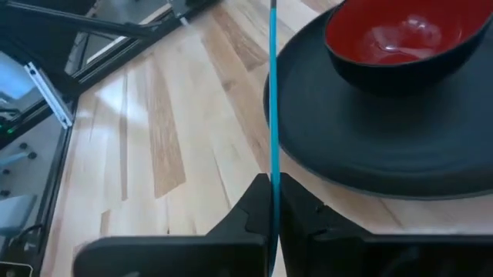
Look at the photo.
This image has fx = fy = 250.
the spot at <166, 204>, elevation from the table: 0.0 cm
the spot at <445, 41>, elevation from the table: 4.6 cm
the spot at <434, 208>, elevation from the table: 0.0 cm
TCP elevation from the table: 11.9 cm
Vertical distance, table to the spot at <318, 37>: 2.2 cm
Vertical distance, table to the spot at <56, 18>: 13.5 cm
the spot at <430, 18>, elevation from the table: 4.9 cm
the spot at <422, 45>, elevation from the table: 4.1 cm
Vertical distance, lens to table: 21.4 cm
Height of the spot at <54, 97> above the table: 4.6 cm
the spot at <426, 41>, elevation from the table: 4.2 cm
